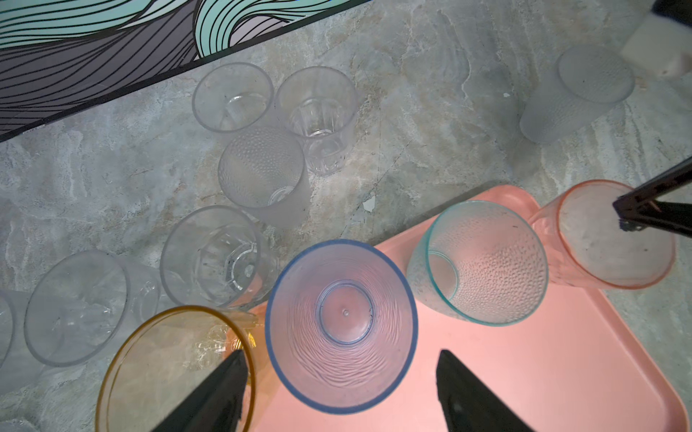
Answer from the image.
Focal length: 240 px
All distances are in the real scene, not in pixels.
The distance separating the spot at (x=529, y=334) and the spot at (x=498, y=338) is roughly 32 millimeters.
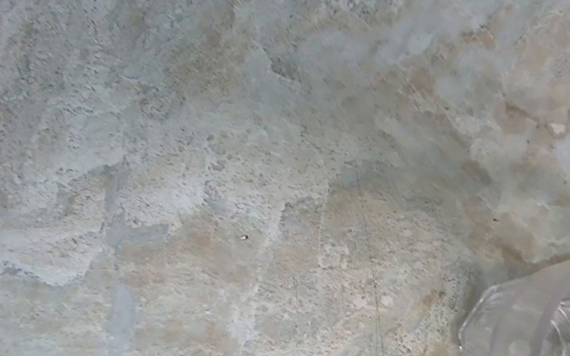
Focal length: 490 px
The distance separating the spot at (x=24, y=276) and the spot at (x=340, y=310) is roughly 130 millimeters.
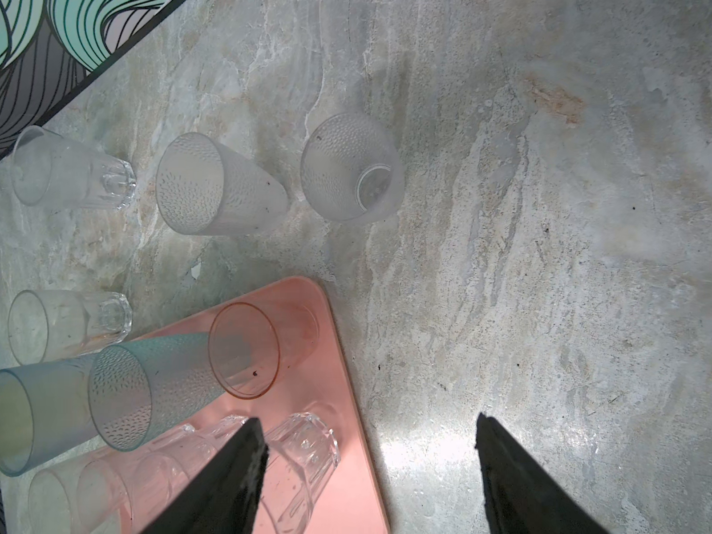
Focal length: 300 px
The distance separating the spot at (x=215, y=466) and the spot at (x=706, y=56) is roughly 364 millimeters.
